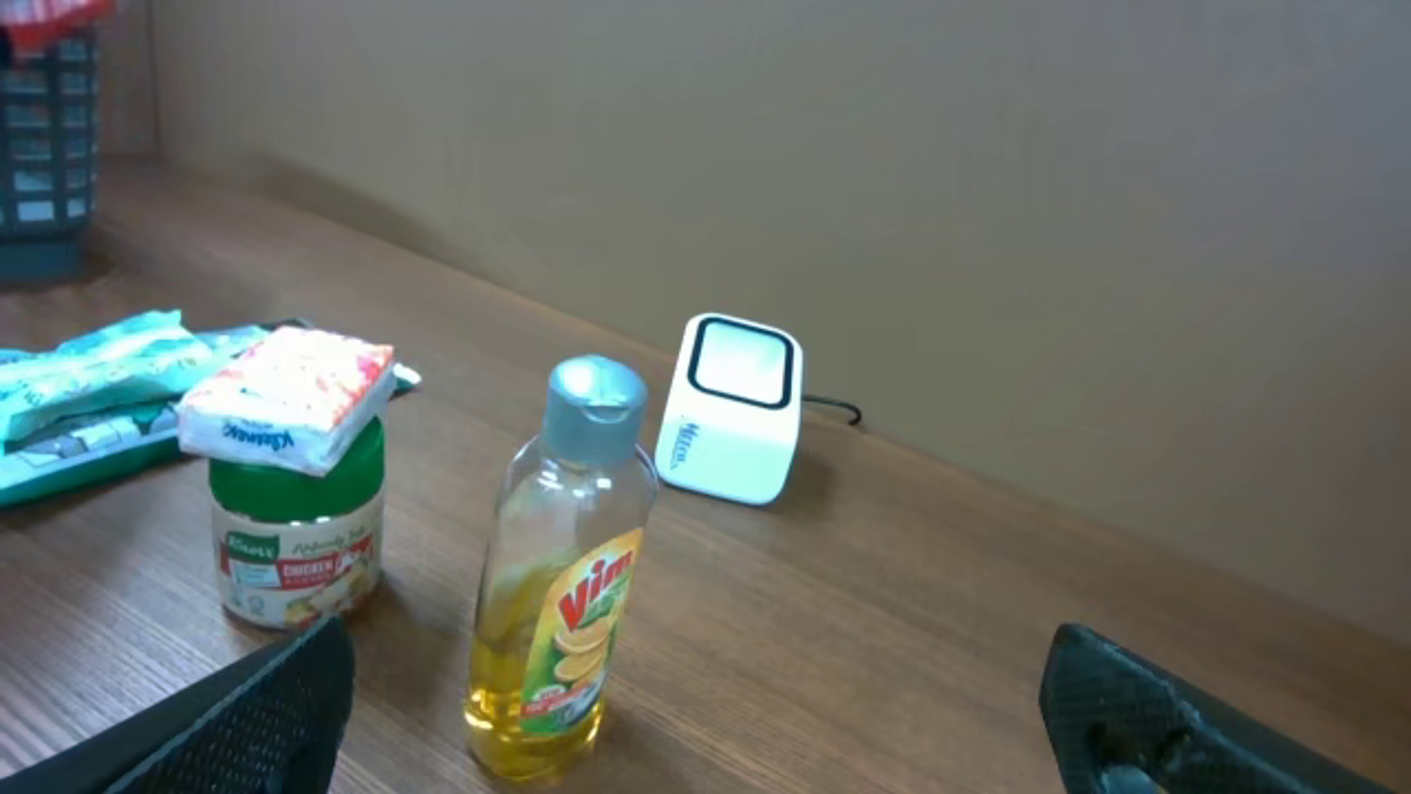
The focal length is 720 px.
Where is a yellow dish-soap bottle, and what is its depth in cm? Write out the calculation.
Location: (580, 477)
Opposite edges: (489, 551), (628, 586)
Size in the image = sqrt((628 - 489)^2 + (586 - 551)^2) = 143 px
True size: about 4.9 cm
Distance = focal length * true size / size in the image = 720 * 4.9 / 143 = 24.7 cm
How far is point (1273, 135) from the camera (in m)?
0.46
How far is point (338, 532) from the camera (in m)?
0.29
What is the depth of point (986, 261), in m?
0.56
